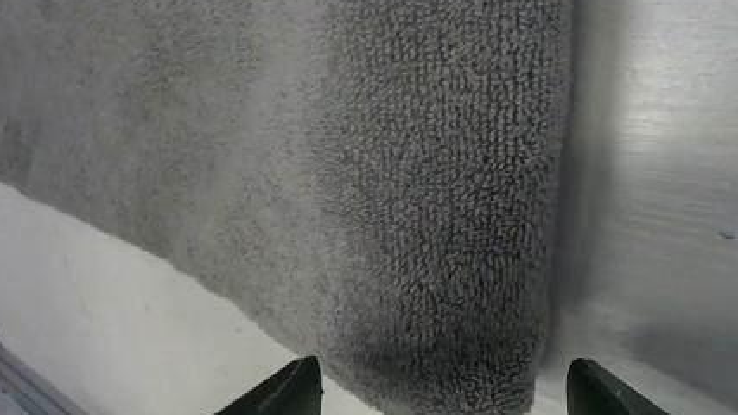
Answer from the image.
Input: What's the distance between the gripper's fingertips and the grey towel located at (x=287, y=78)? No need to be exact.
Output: Roughly 8 centimetres.
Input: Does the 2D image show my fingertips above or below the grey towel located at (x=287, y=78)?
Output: Below.
